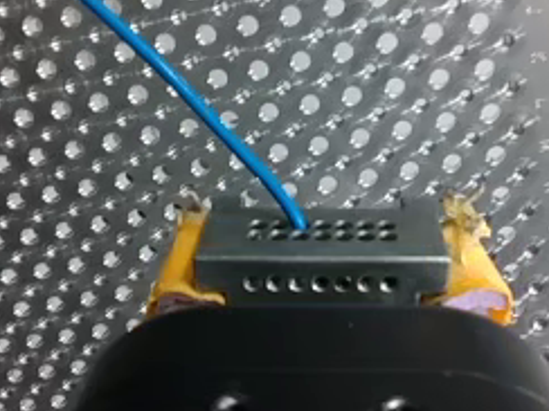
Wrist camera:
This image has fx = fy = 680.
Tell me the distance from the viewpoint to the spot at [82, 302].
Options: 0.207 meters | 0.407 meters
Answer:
0.407 meters
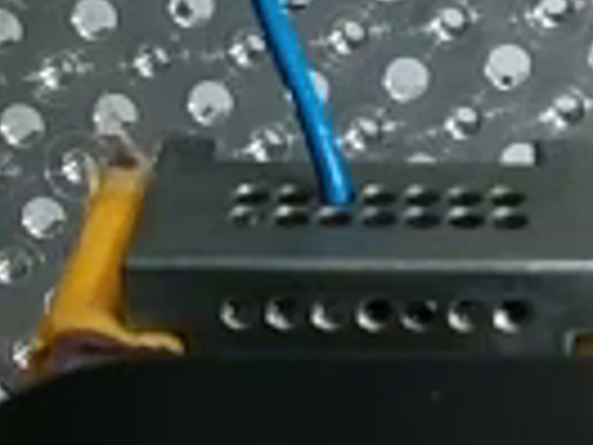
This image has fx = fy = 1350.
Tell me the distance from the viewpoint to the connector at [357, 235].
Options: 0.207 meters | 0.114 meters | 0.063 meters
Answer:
0.114 meters
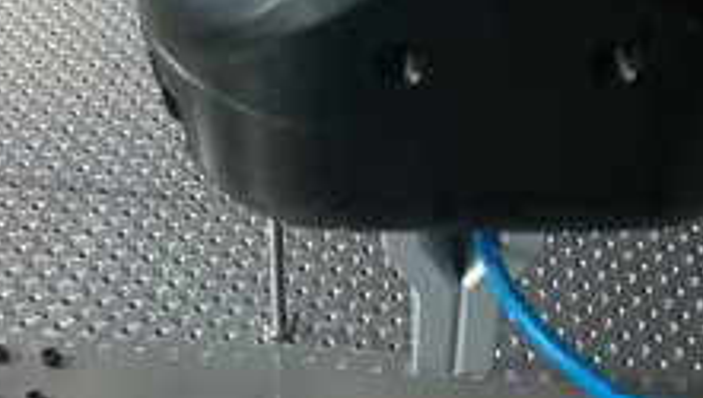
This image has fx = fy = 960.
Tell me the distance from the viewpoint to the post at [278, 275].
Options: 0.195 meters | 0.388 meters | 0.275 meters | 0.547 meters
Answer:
0.547 meters
